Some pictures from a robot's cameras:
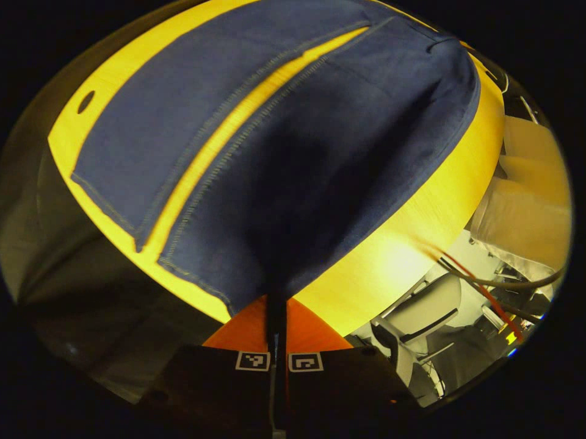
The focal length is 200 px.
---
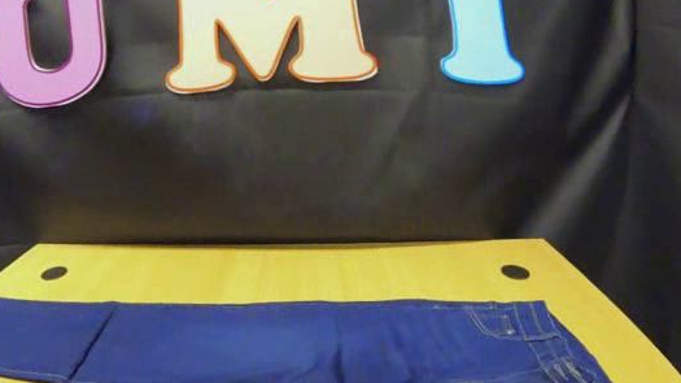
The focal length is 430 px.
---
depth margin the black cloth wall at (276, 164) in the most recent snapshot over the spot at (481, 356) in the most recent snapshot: 23.2cm.
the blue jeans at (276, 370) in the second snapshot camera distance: 44.0cm.
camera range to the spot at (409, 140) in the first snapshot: 14.8cm.
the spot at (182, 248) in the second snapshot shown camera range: 75.0cm.
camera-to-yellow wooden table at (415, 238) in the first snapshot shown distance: 22.2cm.
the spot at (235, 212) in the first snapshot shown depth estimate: 18.6cm.
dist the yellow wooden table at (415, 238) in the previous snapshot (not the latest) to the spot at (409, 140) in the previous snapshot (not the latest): 14.3cm.
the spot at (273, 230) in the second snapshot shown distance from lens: 74.2cm.
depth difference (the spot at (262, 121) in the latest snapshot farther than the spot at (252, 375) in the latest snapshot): 24.2cm.
